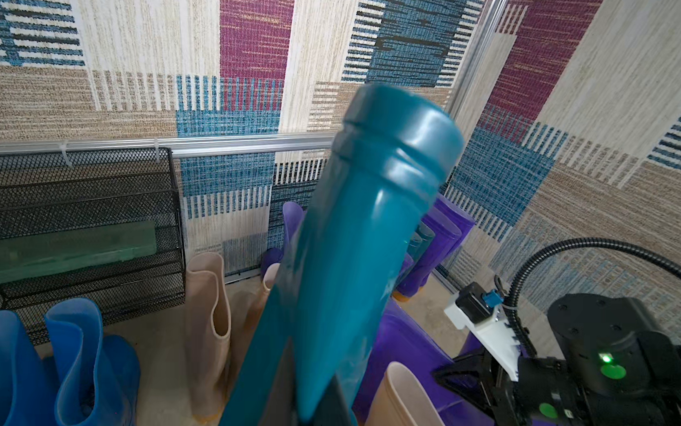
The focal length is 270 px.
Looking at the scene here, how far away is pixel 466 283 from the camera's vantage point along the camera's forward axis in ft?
3.21

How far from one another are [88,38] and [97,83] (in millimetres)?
59

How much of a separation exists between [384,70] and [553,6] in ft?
1.29

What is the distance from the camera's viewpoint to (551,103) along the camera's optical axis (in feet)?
2.27

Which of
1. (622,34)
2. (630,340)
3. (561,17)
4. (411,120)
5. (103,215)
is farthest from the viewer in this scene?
(561,17)

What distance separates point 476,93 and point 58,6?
923 mm

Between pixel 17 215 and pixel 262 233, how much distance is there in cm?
47.8

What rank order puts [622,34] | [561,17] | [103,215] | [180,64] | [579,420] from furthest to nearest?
[561,17]
[622,34]
[103,215]
[180,64]
[579,420]

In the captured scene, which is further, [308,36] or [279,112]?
[279,112]

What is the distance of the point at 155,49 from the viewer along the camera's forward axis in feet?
1.26

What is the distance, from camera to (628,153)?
0.61 m

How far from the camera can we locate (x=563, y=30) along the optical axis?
0.65 m

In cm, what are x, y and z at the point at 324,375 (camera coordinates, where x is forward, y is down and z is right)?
(7.4, 3.9, -0.5)

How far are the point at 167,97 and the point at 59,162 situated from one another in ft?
0.61

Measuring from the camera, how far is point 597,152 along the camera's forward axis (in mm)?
649

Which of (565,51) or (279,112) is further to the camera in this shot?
(565,51)

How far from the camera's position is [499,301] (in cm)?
35.4

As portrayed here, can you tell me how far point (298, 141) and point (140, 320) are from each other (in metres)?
0.53

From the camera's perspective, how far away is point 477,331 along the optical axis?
344mm

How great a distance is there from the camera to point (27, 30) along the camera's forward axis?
29.5 centimetres

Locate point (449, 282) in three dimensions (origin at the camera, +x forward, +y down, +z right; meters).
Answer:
(1.031, 0.222, 0.374)

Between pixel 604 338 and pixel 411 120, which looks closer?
pixel 411 120

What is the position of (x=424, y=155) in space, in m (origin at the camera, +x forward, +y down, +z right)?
(0.069, -0.014, 0.020)
